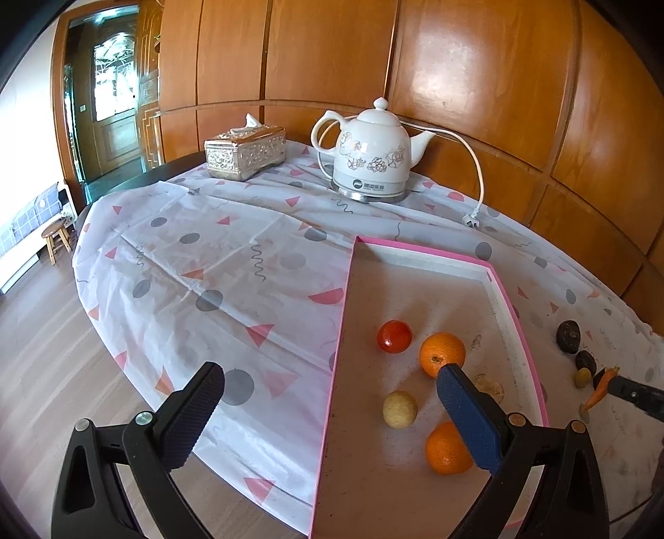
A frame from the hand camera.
Measured from the camera, the pale round fruit at (399, 409) is 15.8 cm away.
In this photo, of the tomato at (394, 336) and point (423, 454), the more distant one is the tomato at (394, 336).
Of point (337, 463) and point (324, 189), the one in front from the camera's view is point (337, 463).
The camera sees point (216, 261) at a depth of 29.0 cm.
A string stretched from the tomato at (394, 336) to the pale round fruit at (399, 409) would measure 6.4 cm.
Point (447, 378) has a depth from the camera of 9.7 cm.
